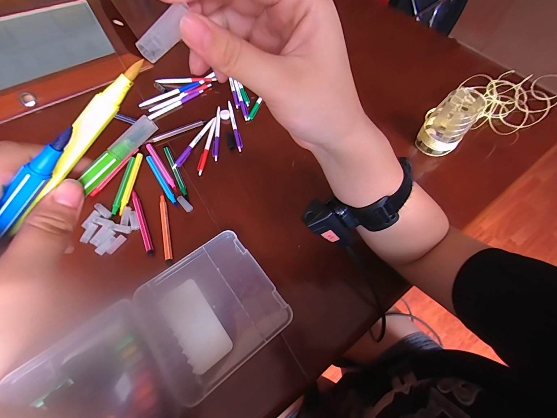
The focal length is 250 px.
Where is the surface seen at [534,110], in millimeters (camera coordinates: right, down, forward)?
(533, -206, 516)

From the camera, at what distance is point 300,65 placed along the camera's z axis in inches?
5.19

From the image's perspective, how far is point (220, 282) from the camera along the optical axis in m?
0.346

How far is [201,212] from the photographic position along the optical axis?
0.399m

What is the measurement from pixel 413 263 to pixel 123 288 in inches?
14.44

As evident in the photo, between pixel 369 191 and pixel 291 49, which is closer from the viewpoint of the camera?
pixel 291 49

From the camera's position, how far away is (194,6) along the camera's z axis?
12.7 cm

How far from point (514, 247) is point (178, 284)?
1.362 metres

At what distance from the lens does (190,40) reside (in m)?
0.119

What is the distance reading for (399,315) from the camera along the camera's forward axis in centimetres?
51.1

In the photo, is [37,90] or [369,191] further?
[37,90]

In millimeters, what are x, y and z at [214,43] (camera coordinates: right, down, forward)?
(-31, -81, 121)

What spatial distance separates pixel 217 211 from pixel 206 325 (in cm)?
16.9

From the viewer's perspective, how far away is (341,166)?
196mm

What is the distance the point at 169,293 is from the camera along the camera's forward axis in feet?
1.087

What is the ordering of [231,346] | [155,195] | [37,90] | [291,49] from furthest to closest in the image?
[37,90]
[155,195]
[231,346]
[291,49]

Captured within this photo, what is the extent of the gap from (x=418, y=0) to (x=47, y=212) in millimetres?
1810

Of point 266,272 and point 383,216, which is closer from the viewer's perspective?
point 383,216

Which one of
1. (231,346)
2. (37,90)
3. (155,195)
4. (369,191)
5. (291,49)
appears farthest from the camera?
(37,90)

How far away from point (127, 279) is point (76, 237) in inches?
4.46

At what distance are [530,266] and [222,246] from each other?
349mm

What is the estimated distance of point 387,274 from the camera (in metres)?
0.336

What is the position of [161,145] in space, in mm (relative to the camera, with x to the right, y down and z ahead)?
(-216, -118, 459)
